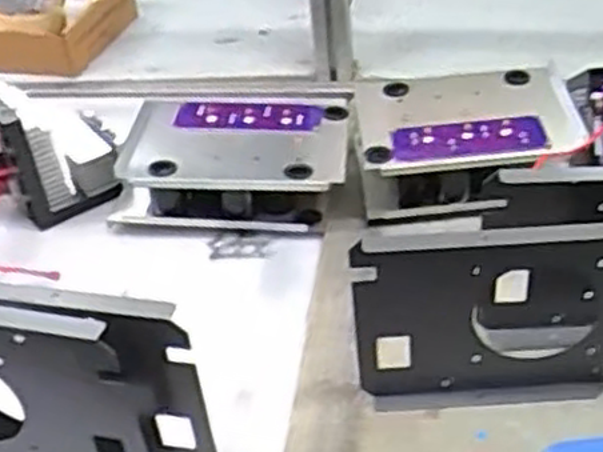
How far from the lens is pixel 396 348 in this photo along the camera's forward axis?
25.72 inches

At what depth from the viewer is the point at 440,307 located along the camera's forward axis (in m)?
0.63

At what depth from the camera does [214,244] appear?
84.7 centimetres

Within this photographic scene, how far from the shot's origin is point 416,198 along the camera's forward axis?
0.83 m

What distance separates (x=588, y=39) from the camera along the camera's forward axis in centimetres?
111.0

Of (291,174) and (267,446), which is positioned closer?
(267,446)

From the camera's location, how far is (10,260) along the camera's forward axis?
2.926ft

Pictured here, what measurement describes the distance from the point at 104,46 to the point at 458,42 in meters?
0.43

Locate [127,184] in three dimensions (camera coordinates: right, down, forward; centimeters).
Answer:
(-15.7, -3.7, 86.6)

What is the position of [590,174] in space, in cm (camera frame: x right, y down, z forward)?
(19.3, -3.5, 61.0)

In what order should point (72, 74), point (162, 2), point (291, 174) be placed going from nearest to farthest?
point (291, 174) < point (72, 74) < point (162, 2)

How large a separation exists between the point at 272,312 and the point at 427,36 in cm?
47.2

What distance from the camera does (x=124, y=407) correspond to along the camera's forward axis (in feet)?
1.91

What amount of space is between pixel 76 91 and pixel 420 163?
46.1 centimetres

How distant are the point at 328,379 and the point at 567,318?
189 mm

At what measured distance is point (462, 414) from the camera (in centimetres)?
66.2

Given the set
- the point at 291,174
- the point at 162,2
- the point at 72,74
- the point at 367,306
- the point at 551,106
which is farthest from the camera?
the point at 162,2

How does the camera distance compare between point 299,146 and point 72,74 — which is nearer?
point 299,146

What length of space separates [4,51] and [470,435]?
0.75 metres

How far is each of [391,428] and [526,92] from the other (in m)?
0.40

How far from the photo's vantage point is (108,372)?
55.9 centimetres

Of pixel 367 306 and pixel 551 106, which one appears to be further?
pixel 551 106

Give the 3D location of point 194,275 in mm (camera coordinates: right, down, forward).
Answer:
(-95, 44, 844)
